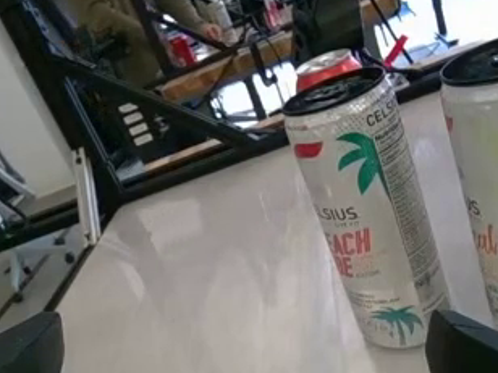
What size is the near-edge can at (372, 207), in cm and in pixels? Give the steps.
True size ≈ 16.7 cm
Opposite edges: (329, 79), (418, 344)
Size in pixels = √((418 - 329)² + (344 - 79)²) = 280 px
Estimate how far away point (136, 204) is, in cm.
81.5
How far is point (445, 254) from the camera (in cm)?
39.4
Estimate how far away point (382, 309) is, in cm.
31.3
